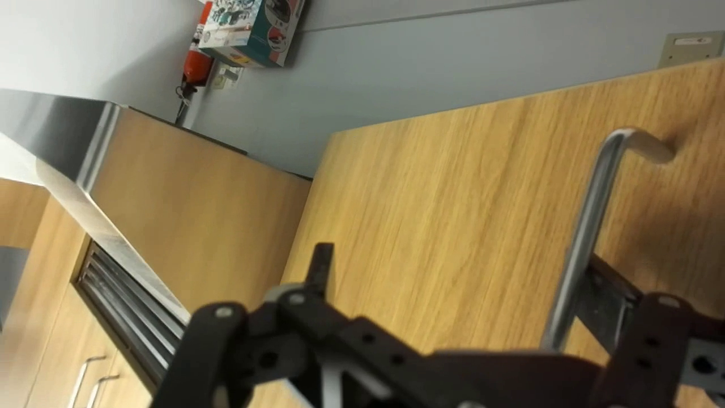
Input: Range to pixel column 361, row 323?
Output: 9.7 centimeters
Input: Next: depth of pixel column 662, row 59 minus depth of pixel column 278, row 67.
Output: -64.0 centimeters
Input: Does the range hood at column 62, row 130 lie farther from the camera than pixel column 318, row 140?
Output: no
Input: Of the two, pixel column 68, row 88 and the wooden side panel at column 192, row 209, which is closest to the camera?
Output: the wooden side panel at column 192, row 209
